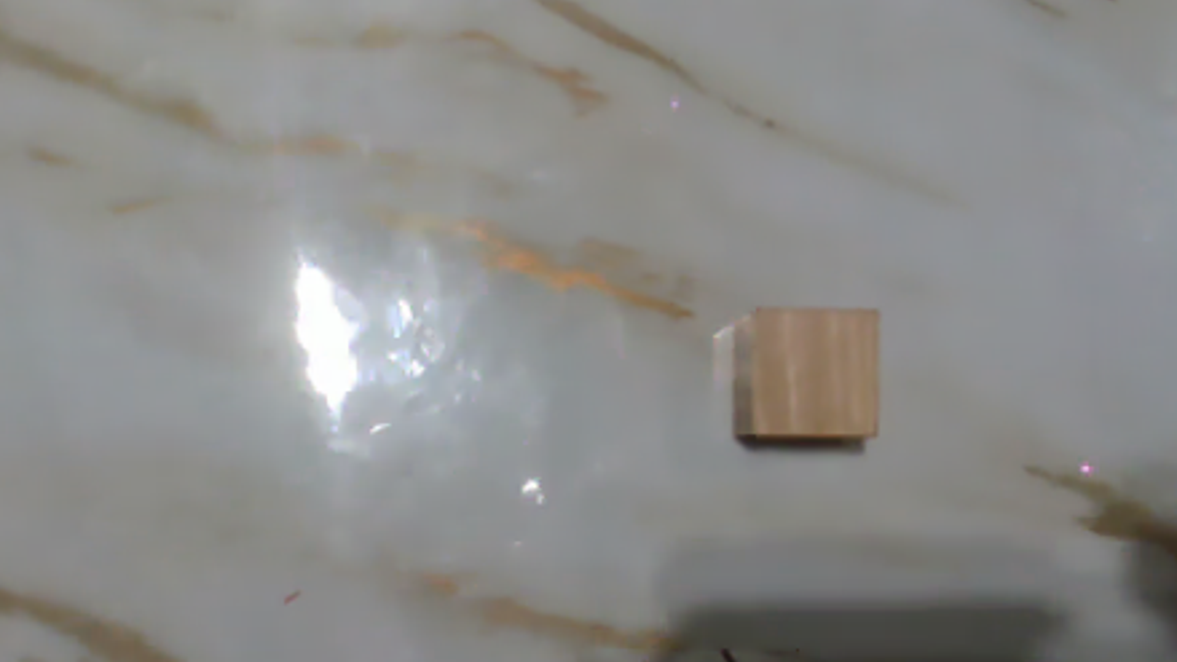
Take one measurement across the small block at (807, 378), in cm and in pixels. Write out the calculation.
Physical size ≈ 3.1 cm
Opposite edges: (807, 309), (807, 440)
Apparent size = 440 - 309 = 131 px
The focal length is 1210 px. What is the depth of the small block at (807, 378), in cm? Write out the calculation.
Depth = focal length × physical size / apparent size = 1210 × 3.1 / 131 = 28.6 cm
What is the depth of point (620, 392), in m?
0.313
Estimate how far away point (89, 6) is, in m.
0.320
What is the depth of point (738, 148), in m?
0.317
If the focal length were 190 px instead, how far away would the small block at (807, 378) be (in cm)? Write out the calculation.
Depth = focal length × physical size / apparent size = 190 × 3.1 / 131 = 4.5 cm
